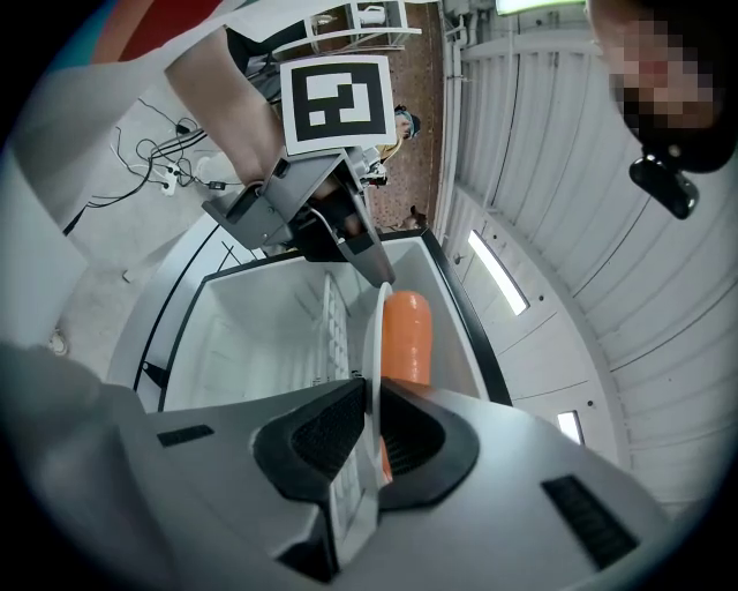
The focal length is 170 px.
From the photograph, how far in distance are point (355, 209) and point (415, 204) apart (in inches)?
131.69

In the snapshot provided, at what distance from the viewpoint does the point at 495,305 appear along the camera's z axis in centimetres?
236.7

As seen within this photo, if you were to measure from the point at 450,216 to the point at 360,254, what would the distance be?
3651 mm

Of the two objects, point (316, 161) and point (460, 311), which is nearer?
point (316, 161)

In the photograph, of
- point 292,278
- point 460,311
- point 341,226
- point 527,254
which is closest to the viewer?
point 341,226

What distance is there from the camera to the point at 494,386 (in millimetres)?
136

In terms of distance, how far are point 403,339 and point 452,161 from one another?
298.7 cm

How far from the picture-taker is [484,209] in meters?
1.91

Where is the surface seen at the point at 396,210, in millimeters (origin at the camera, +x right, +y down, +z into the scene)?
(474, -1511, 3055)

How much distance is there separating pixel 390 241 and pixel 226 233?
1.551 feet

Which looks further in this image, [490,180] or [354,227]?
[490,180]

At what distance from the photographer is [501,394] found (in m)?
0.13

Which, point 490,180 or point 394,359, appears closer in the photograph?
point 394,359

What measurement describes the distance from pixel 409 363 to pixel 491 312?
3.06 metres

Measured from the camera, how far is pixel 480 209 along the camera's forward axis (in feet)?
6.47

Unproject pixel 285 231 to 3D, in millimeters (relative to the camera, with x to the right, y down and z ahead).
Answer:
(-76, -54, 141)

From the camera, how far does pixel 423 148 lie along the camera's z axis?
7.132 feet

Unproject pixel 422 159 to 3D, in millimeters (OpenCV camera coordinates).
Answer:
(828, -2102, 2324)

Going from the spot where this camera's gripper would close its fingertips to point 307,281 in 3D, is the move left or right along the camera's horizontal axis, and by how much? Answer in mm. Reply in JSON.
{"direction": "left", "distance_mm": 101}

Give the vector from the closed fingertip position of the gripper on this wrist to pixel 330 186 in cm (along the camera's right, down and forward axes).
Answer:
(-2.5, -13.6, 1.6)

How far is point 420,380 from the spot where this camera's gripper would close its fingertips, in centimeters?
4.7

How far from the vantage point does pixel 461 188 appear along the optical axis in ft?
7.60

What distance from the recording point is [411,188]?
2.72m

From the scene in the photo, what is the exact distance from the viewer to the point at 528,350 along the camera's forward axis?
169.7 centimetres

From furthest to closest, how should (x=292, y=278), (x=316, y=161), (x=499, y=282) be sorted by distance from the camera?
(x=499, y=282) → (x=292, y=278) → (x=316, y=161)

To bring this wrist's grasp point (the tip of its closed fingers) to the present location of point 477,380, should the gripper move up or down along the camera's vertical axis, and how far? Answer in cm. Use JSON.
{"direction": "down", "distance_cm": 3.3}

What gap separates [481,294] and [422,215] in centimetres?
187.0
